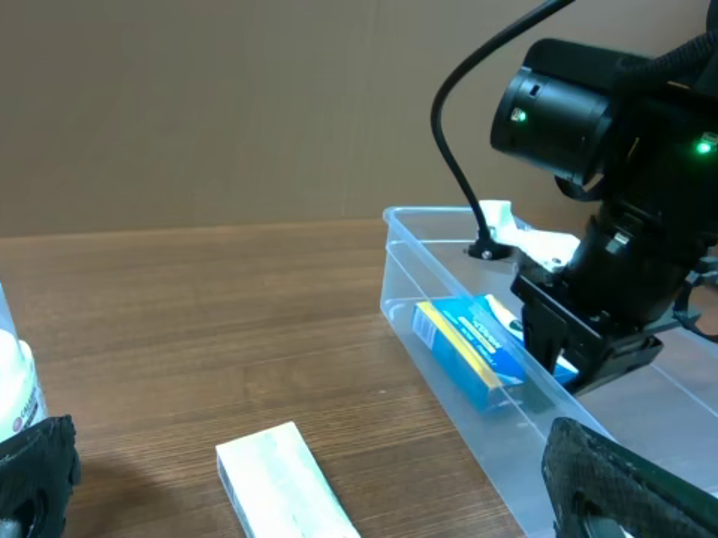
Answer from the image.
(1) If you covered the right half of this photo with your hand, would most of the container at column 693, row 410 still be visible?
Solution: no
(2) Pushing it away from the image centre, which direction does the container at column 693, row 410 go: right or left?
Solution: right
